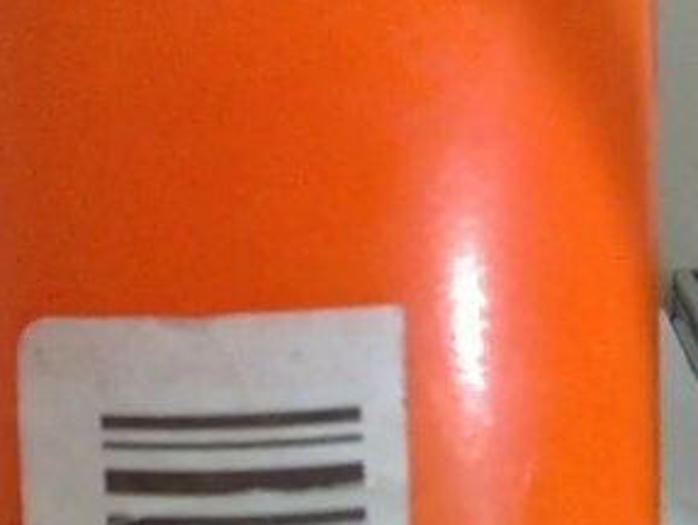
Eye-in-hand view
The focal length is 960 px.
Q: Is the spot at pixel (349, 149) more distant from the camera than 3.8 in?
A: no
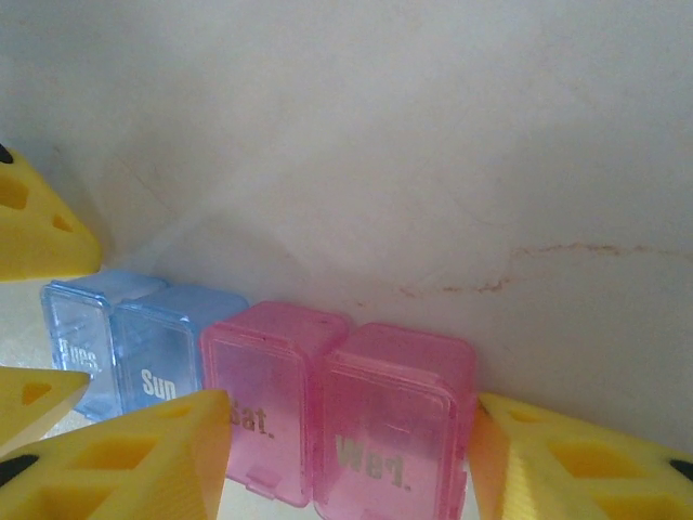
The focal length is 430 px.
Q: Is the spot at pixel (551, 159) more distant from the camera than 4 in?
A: no
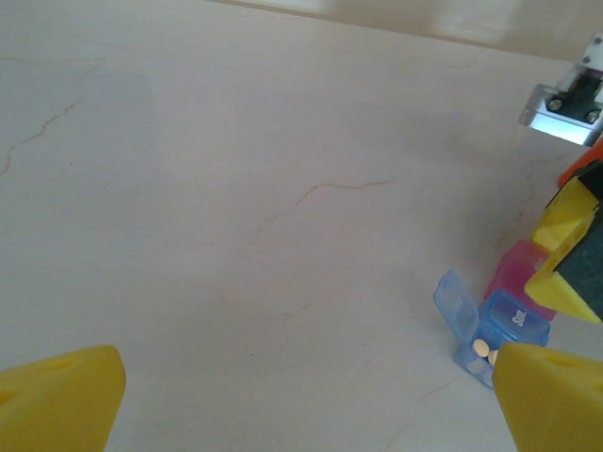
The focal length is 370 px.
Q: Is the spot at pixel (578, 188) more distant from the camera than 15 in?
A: no
